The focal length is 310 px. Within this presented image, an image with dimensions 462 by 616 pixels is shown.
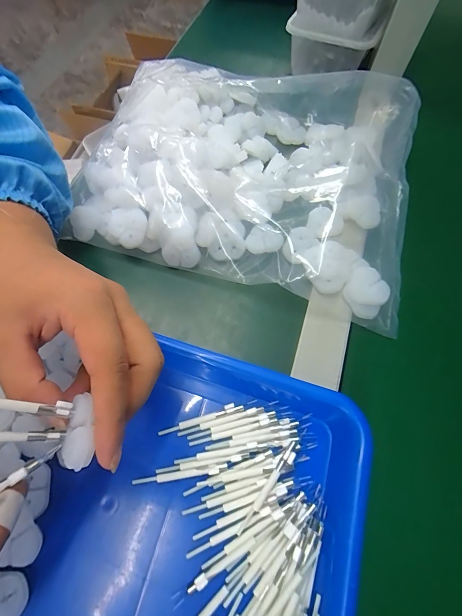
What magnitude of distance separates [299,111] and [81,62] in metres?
1.636

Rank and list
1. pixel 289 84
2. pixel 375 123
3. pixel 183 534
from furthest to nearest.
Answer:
pixel 375 123 → pixel 289 84 → pixel 183 534

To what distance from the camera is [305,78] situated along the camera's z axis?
0.332 metres

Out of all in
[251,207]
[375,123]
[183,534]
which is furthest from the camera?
[375,123]

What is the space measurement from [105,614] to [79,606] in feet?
0.062

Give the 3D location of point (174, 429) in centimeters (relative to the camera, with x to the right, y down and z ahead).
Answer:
(-4.6, 9.5, 25.2)

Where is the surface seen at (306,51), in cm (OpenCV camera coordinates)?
(10.0, -35.0, 41.9)

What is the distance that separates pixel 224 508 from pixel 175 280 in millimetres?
194

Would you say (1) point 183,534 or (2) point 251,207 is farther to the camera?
(2) point 251,207

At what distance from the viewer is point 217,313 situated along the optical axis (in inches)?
12.16

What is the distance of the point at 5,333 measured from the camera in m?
0.165

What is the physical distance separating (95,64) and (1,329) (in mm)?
1829

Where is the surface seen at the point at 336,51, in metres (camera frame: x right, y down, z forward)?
(0.134, -0.329, 0.398)

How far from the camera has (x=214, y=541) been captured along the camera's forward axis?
0.732ft

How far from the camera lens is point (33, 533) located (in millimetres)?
211

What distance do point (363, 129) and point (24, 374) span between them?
0.427 meters

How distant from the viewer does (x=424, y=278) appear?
76.5 centimetres

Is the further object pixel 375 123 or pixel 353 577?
pixel 375 123

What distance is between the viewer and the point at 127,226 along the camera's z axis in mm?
296

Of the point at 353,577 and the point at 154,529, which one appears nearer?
the point at 353,577

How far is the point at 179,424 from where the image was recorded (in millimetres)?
254

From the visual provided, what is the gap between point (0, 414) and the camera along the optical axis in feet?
0.722

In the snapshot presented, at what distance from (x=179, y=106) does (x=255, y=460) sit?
14.80 inches
